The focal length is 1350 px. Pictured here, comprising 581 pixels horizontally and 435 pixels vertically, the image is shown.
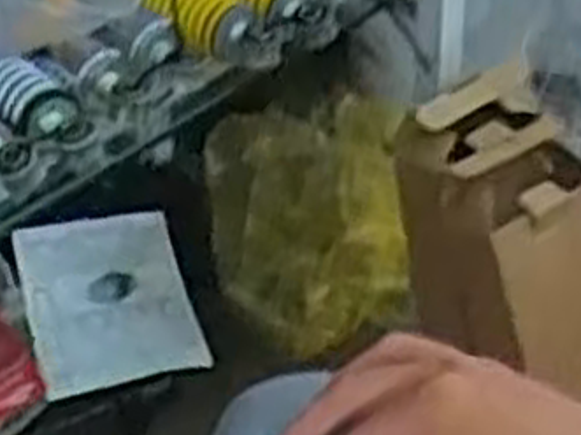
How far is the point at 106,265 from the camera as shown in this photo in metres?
1.15

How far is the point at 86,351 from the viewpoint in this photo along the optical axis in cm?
112.2

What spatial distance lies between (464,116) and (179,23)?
0.709 ft

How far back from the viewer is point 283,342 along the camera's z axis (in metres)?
1.15

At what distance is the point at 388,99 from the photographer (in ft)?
3.89

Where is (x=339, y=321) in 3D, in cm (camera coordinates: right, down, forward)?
(4.2, 8.8, 116.1)

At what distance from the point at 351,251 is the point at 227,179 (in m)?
0.12

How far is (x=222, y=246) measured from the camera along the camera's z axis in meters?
1.21

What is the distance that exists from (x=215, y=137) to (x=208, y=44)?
291 millimetres

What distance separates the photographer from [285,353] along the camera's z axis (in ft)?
3.76

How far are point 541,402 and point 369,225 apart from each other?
61.4 cm

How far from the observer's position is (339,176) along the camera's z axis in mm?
1154

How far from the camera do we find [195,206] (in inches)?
46.58

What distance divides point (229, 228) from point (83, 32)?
43.4cm

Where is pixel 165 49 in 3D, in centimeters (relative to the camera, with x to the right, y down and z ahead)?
(-7.4, -10.0, 79.8)

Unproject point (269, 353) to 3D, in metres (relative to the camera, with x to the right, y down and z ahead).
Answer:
(-0.018, 0.113, 1.138)

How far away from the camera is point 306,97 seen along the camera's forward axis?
3.776 ft
